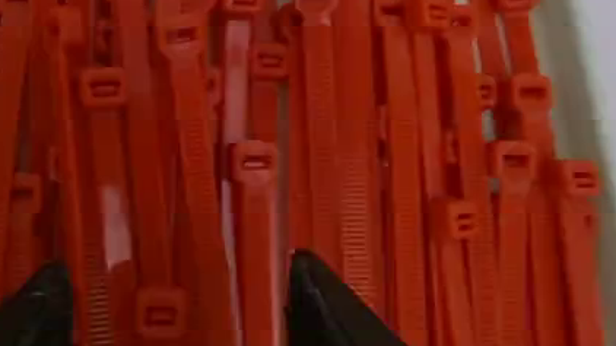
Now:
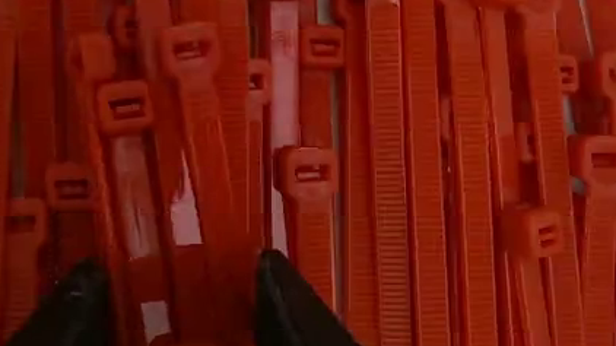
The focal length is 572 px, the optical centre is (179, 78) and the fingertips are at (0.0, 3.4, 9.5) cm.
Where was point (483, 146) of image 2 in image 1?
[413, 146]
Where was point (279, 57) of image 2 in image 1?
[232, 66]
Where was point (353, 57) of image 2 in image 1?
[295, 69]
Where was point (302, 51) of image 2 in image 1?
[252, 62]
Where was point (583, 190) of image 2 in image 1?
[498, 188]
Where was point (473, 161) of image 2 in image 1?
[405, 158]
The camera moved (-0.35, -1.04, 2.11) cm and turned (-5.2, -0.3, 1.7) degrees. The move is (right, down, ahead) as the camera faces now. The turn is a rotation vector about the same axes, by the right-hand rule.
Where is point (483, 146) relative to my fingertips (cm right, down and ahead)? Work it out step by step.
Match in image 1: (413, 146)
Lens distortion: small
Corrected for the turn = (413, 146) rotated by (5.2, 0.3, -1.7) degrees = (416, 87)
Shift in x = 416 - 483 = -67 px
Pixels from centre = 416 - 179 = 237 px
Depth = (focal length * move right - pixels from centre * move ahead) / shift = (572 * (-0.35) - 237 * 2.11) / (-67) = (-200.2 - 500.07) / (-67) = -700.27 / (-67) = 10.5 cm
Right of the camera = (x - centre x) * depth / focal length = (483 - 179) * 10.5 / 572 = 5.6 cm
Down from the camera = (y - centre y) * depth / focal length = (146 - 78) * 10.5 / 572 = 1.2 cm
Offset = (right, down, depth) - fingertips = (5.6, 1.2, 10.5) - (0.0, 3.4, 9.5) = (5.6, -2.2, 1.0) cm
Is that point where the fingertips would close? no
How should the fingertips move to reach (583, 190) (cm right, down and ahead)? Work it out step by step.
Match in image 1: (498, 188)
Lens distortion: small
Corrected for the turn = (498, 188) rotated by (5.2, 0.3, -1.7) degrees = (500, 126)
Shift in x = 500 - 583 = -83 px
Pixels from centre = 500 - 179 = 321 px
Depth = (focal length * move right - pixels from centre * move ahead) / shift = (572 * (-0.35) - 321 * 2.11) / (-83) = (-200.2 - 677.31) / (-83) = -877.51 / (-83) = 10.6 cm
Right of the camera = (x - centre x) * depth / focal length = (583 - 179) * 10.6 / 572 = 7.5 cm
Down from the camera = (y - centre y) * depth / focal length = (190 - 78) * 10.6 / 572 = 2.1 cm
Offset = (right, down, depth) - fingertips = (7.5, 2.1, 10.6) - (0.0, 3.4, 9.5) = (7.5, -1.3, 1.1) cm
Is that point where the fingertips would close? no
